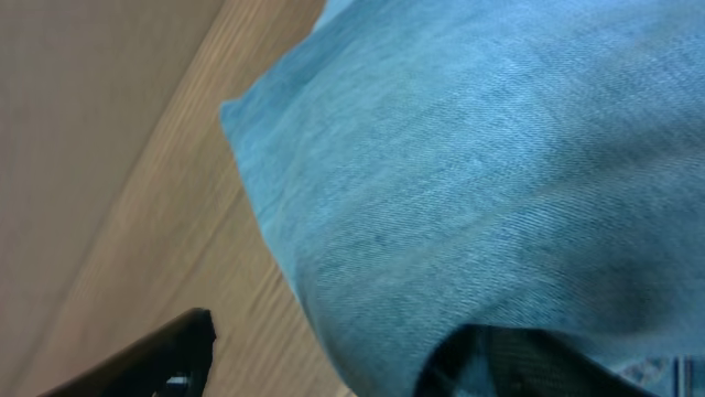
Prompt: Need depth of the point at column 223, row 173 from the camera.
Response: 0.388 metres

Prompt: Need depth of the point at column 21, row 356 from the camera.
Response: 0.508 metres

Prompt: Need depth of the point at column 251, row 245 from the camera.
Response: 0.361 metres

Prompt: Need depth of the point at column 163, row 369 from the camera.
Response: 0.072 metres

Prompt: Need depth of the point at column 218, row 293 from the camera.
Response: 0.374 metres

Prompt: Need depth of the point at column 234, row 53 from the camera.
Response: 0.401 metres

